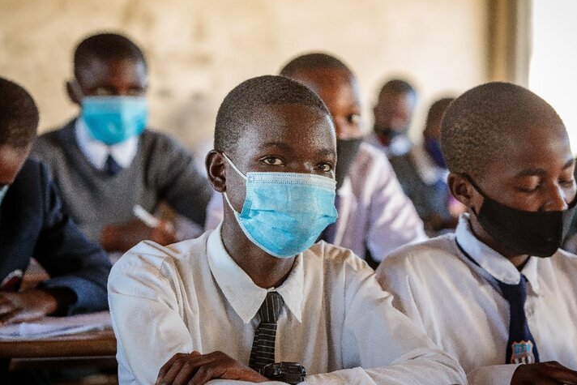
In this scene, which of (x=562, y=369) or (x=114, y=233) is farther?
(x=114, y=233)

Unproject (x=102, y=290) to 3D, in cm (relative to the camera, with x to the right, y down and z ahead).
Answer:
(-57, 30, 281)

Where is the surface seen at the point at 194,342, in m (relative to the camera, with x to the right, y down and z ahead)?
(-0.19, 0.30, 1.82)

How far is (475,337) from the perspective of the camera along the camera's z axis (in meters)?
2.13

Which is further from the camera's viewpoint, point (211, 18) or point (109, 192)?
point (211, 18)

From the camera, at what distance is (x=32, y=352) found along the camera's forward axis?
221 cm

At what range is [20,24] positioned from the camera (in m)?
5.65

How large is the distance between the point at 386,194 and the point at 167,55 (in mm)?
3115

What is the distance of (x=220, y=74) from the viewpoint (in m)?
6.34

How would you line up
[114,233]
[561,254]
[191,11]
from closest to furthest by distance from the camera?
[561,254] < [114,233] < [191,11]

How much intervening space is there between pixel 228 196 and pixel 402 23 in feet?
18.5

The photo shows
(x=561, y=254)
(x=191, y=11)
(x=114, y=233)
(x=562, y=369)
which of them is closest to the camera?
(x=562, y=369)

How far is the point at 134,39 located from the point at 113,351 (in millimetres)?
4057

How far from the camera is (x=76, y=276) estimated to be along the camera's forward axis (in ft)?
9.18

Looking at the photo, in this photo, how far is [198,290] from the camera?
188 centimetres

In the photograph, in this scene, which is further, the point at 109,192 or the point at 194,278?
the point at 109,192

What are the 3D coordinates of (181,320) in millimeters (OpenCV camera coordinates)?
(-201, 242, 1743)

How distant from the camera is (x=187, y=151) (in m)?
4.64

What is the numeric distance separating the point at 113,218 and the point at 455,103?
236 cm

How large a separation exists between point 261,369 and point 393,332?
0.91 feet

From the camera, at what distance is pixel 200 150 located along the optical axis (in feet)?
18.9

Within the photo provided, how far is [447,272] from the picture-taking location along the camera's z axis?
2199 mm

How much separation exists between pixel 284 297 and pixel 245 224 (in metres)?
0.17
